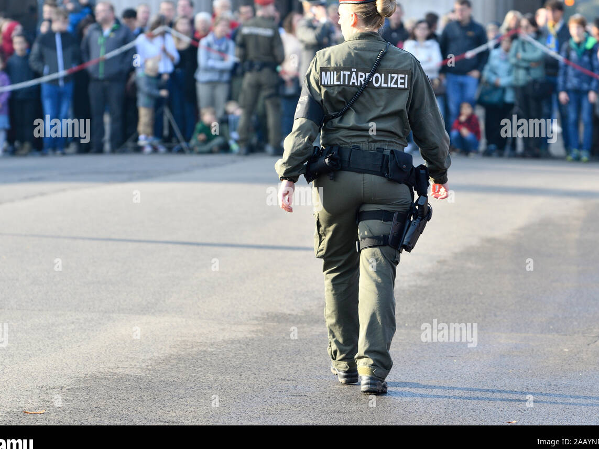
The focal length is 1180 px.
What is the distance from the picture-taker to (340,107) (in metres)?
5.50

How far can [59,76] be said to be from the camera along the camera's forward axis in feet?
60.8

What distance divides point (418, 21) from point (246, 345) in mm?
12746

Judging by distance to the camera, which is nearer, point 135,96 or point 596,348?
point 596,348

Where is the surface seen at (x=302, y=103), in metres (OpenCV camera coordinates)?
(0.01, -0.56, 5.48)

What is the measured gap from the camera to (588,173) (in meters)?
16.2

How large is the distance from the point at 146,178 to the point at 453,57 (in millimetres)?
5982

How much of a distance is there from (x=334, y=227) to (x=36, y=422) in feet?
5.38

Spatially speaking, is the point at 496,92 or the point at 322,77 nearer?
the point at 322,77

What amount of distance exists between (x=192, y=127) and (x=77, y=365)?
13.7m

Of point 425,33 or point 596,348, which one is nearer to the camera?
point 596,348

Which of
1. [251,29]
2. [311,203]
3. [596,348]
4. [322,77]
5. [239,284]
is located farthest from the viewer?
[251,29]

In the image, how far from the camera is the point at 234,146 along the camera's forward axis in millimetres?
18930

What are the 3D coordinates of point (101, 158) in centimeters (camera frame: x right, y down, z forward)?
(-301, -100, 1788)

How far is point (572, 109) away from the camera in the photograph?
17951 millimetres

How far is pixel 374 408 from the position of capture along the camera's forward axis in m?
5.28

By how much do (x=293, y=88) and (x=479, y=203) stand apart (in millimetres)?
6244

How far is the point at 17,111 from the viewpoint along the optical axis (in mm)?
18758

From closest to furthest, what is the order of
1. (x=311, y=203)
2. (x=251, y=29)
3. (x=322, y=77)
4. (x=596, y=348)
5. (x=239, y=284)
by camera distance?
(x=322, y=77) → (x=596, y=348) → (x=239, y=284) → (x=311, y=203) → (x=251, y=29)

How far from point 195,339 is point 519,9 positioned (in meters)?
36.7

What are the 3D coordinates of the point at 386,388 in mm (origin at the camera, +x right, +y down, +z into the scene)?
(411, 775, 5562)

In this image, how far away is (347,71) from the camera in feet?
17.8

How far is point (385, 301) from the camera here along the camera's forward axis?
547cm
